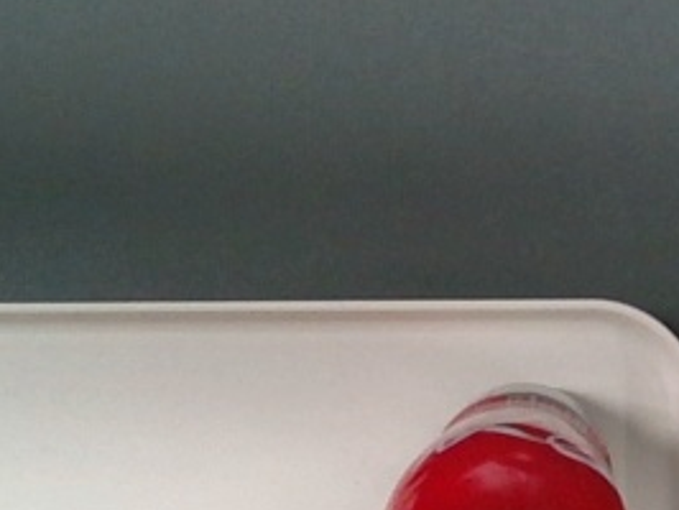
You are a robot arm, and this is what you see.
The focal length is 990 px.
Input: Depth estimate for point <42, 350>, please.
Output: Its depth is about 34.6cm.
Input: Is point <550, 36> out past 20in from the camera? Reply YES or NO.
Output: NO
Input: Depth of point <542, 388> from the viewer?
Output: Point <542, 388> sits about 29.4cm away.
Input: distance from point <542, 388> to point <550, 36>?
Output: Approximately 11.7cm.
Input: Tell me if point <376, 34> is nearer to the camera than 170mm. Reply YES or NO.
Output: NO
